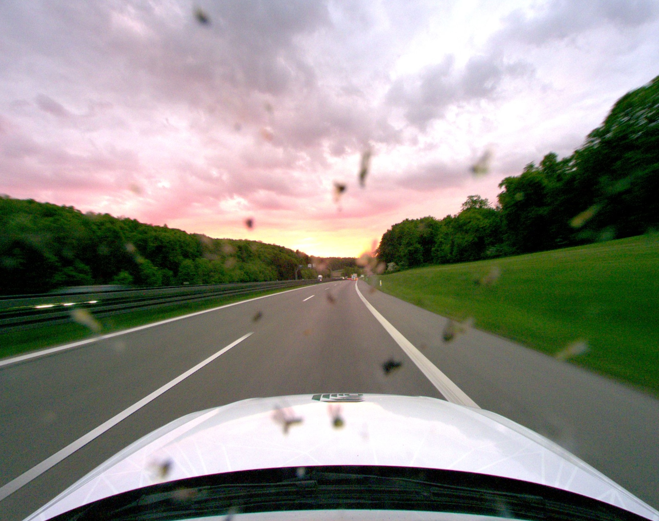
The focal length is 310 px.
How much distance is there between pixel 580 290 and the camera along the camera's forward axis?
940cm

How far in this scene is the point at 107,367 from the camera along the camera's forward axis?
553cm

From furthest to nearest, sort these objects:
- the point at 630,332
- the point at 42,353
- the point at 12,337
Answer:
the point at 12,337 → the point at 42,353 → the point at 630,332

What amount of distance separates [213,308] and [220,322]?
5520 mm

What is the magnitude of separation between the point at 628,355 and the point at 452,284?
15.0 metres

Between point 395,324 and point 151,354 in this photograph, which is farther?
point 395,324

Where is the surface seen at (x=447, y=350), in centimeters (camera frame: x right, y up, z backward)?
(242, -184, -633)

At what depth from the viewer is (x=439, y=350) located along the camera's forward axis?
6.36 m

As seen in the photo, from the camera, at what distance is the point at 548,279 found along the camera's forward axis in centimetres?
1185

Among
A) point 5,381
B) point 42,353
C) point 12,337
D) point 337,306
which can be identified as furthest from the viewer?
point 337,306

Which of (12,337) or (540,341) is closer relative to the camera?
(540,341)

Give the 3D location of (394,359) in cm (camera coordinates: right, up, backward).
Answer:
(121, -181, -571)

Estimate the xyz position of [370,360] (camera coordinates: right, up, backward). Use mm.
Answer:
(764, -1836, -5720)

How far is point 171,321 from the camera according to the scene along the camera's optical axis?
11.4m

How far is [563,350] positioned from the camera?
226 inches

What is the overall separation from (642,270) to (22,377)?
14296mm

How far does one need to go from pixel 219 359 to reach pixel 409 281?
89.9 feet

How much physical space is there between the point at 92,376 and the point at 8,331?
3587 millimetres

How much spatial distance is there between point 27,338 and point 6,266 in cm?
10161

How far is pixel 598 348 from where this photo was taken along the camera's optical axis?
528cm

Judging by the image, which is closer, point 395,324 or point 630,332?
point 630,332

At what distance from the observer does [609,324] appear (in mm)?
6446

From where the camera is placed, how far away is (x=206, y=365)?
5.57 metres
